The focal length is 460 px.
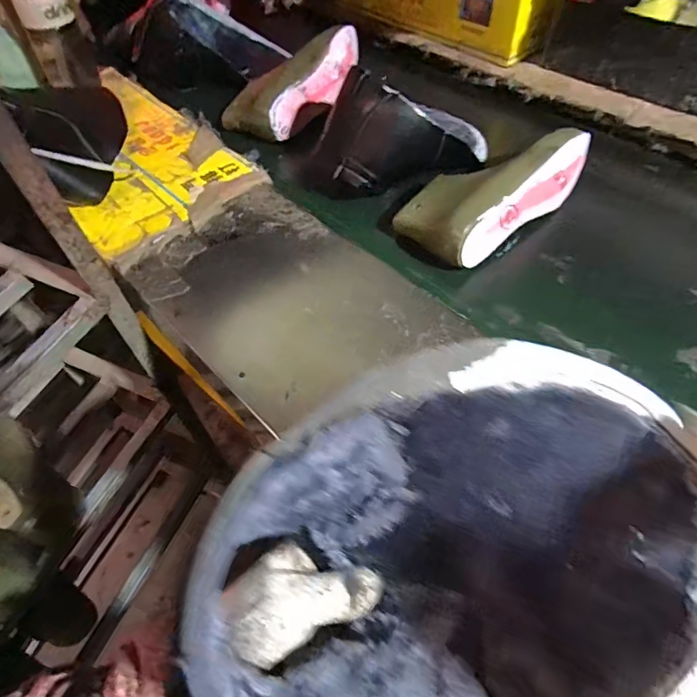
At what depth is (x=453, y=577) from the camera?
25.7 centimetres

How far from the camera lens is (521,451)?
240 mm

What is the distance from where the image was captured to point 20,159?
0.344 meters

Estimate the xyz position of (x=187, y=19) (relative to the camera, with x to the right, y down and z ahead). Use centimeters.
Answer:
(-28.7, -58.7, 82.3)

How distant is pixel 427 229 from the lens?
20.56 inches

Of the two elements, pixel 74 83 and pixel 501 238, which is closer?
pixel 501 238

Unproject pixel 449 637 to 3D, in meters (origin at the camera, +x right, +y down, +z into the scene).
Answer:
(0.055, 0.156, 0.246)

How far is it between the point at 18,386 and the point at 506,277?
514 millimetres

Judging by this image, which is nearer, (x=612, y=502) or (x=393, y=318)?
(x=612, y=502)

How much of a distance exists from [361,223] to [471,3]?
1.491 ft

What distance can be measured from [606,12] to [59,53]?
79.2 cm

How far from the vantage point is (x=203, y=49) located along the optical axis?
2.438 ft

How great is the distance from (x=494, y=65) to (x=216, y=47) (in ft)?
1.712

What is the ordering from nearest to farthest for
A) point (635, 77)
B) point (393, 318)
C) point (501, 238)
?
point (393, 318) → point (501, 238) → point (635, 77)

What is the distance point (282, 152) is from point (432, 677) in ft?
2.188

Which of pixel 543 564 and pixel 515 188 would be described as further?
pixel 515 188

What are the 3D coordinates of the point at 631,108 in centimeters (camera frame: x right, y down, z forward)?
(41.0, -34.9, 67.1)

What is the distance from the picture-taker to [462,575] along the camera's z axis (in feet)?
0.838

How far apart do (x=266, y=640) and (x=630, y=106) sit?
0.803 m

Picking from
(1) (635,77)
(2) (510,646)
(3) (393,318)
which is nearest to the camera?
(2) (510,646)

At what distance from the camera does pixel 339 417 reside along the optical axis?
21.0cm

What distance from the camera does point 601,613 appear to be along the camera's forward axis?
22.7 cm

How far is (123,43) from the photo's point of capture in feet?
2.633
